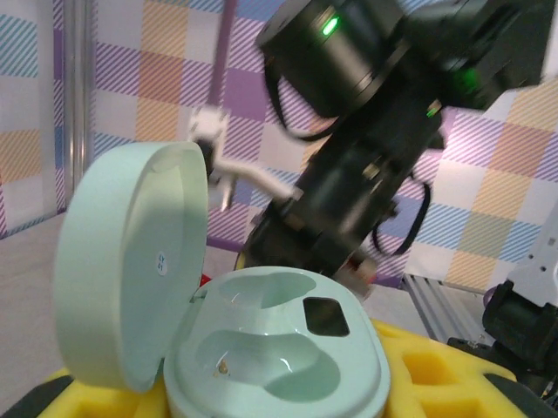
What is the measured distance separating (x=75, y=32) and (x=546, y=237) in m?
0.805

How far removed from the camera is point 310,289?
85 millimetres

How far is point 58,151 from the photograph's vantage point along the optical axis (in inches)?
27.21

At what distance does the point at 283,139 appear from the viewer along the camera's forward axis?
0.683 m

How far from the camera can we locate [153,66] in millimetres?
668

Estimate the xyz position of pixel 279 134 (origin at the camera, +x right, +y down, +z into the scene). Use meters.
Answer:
(0.011, -0.150, 0.681)

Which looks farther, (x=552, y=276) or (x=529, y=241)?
(x=529, y=241)

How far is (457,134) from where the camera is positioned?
64.3 cm

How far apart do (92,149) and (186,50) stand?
29.4 cm

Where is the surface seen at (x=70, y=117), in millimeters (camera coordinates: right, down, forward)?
(-411, -188, 683)

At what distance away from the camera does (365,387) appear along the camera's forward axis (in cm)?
5.2

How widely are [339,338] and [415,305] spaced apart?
629mm

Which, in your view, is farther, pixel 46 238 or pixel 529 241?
pixel 529 241

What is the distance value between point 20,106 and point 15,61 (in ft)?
0.235

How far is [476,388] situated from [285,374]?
0.032 m

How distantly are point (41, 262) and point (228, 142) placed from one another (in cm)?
38.6

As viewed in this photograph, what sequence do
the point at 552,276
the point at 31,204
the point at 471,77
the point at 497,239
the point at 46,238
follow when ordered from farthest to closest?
1. the point at 497,239
2. the point at 31,204
3. the point at 46,238
4. the point at 552,276
5. the point at 471,77

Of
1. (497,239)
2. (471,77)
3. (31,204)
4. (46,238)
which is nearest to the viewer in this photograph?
(471,77)

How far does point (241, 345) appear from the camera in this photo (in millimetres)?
64

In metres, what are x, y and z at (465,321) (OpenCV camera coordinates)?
(0.329, 0.193, 0.585)

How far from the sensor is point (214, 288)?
83 millimetres

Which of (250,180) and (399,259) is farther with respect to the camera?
(399,259)

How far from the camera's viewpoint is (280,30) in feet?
0.542
